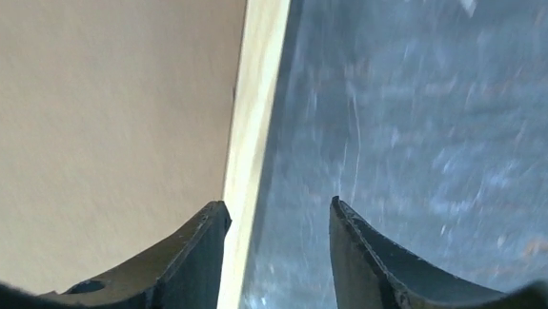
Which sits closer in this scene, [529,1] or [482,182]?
[529,1]

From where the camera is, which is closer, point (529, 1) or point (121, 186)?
point (529, 1)

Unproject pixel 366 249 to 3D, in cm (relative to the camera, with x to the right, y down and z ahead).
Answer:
(2.1, 2.2, 9.4)

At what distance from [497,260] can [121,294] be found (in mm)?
217

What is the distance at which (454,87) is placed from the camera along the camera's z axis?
181 mm

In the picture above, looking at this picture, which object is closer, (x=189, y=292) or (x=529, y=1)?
(x=189, y=292)

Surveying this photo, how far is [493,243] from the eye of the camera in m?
0.217

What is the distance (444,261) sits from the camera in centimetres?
22.2

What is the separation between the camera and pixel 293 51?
0.575 feet

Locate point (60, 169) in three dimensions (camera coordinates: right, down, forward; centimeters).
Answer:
(-10.0, 0.7, 19.4)

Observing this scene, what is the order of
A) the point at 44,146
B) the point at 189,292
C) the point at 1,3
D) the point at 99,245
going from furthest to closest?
the point at 99,245
the point at 44,146
the point at 1,3
the point at 189,292

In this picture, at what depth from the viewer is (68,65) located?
17.3 cm

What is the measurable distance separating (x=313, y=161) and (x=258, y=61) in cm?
5.6

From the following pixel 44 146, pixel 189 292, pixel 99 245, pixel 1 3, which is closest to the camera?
pixel 189 292

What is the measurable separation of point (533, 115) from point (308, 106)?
103 millimetres

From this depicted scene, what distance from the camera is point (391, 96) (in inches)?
7.20

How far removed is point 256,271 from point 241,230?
0.118 feet

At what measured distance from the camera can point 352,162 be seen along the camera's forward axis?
0.646ft

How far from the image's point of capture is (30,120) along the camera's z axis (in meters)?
0.183

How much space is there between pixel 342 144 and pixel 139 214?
10.6 cm

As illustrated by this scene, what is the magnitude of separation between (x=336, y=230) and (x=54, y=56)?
13.6 centimetres

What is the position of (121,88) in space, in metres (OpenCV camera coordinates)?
(-0.065, -0.028, 0.177)

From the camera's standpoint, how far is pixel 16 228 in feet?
0.686
